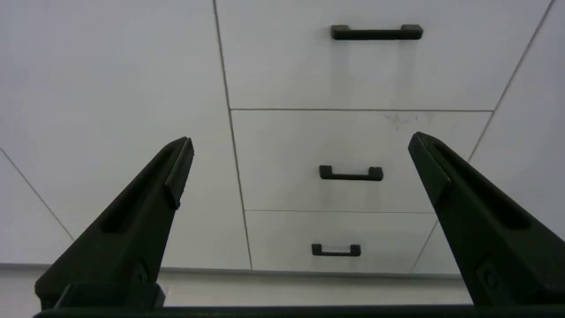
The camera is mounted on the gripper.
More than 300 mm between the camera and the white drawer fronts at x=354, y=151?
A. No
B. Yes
B
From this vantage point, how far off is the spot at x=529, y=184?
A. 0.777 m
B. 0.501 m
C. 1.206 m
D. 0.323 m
B
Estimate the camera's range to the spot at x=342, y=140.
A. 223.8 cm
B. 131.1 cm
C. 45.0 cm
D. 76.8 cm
C
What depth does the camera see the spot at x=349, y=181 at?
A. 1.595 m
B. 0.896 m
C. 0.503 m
C
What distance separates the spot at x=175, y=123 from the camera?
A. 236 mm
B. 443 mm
B
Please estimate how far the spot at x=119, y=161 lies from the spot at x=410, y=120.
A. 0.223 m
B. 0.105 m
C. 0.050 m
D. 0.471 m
D
